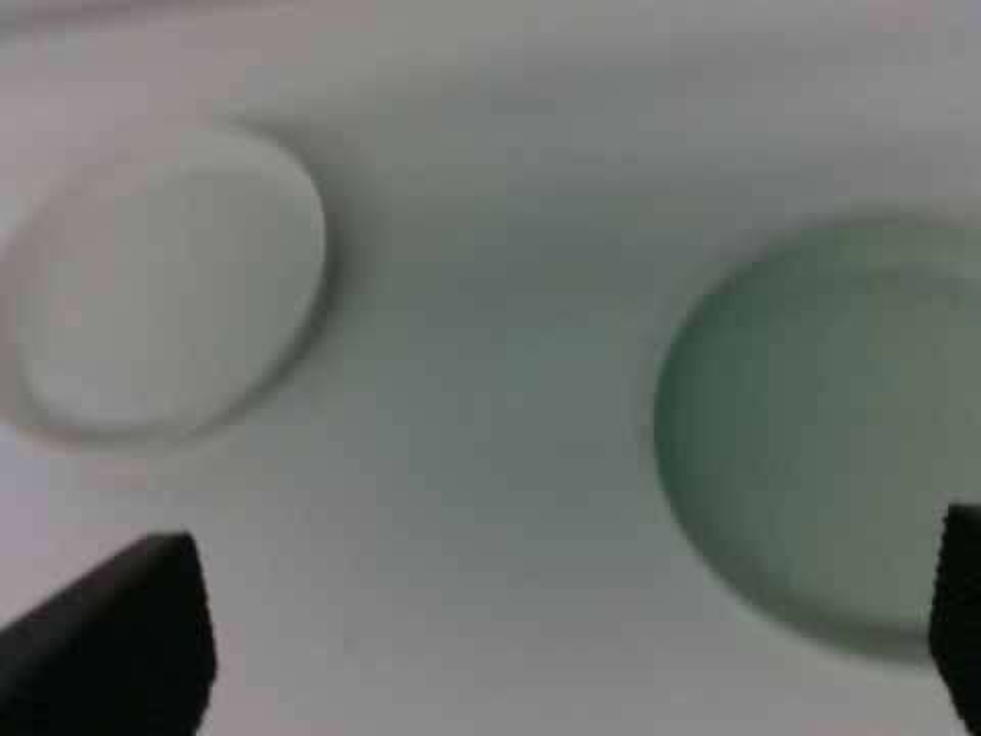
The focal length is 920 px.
Horizontally in the photo, is the path from the white bowl near (x=150, y=281) to the green bowl near (x=918, y=422) to the right or to the left?

right

quick one: in the image, would the green bowl near (x=918, y=422) go down or up to get to the white bowl near (x=150, y=281)?

up

